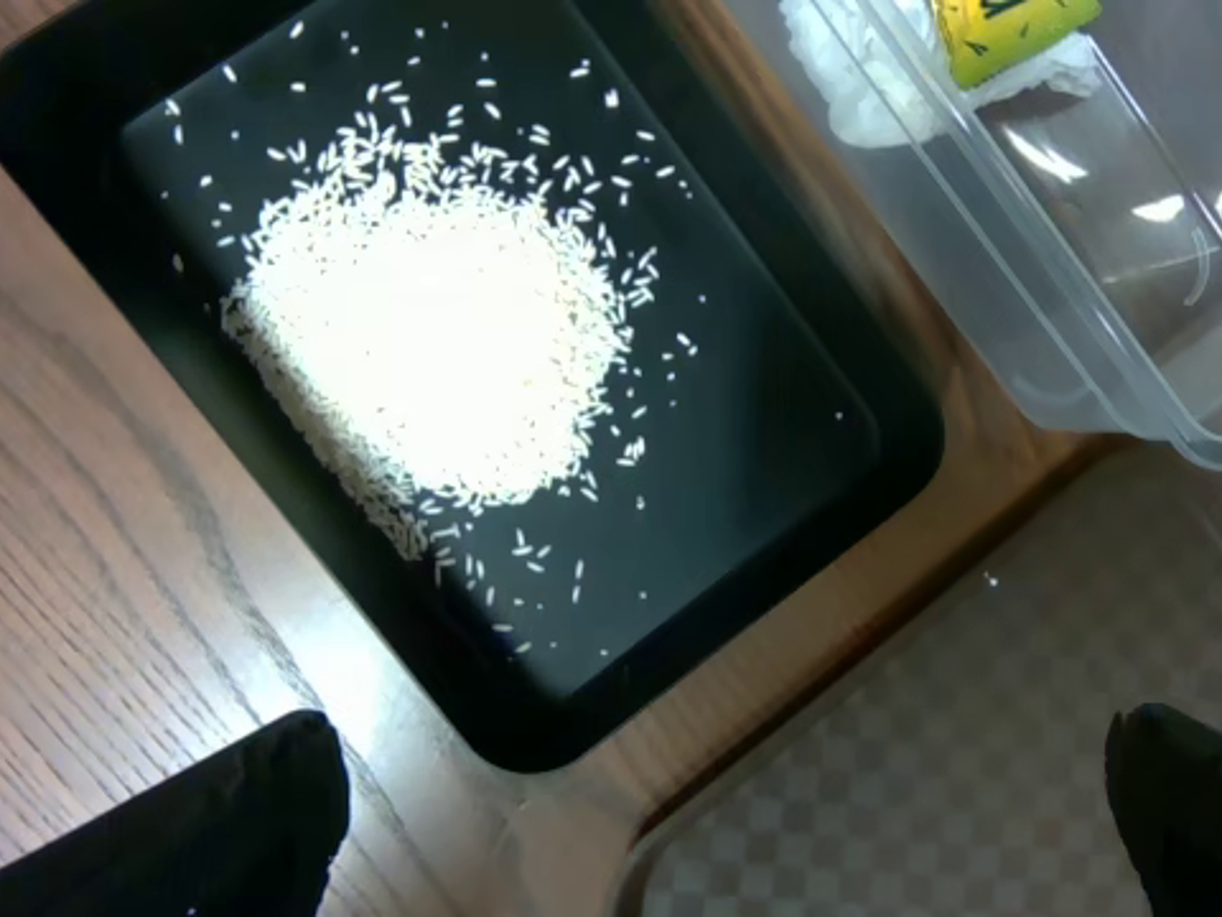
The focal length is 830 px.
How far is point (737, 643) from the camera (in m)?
0.307
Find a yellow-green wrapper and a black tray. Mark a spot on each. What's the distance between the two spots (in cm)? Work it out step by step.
Yellow-green wrapper: at (996, 47), depth ≈ 27.4 cm
Black tray: at (798, 436), depth ≈ 30.8 cm
Difference across the image ≈ 14.4 cm
Depth difference = 30.8 - 27.4 = 3.4 cm
Distance = sqrt(difference across the image^2 + depth difference^2) = sqrt(14.4^2 + 3.4^2) = 14.8 cm
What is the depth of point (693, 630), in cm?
29.5
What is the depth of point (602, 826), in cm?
30.1
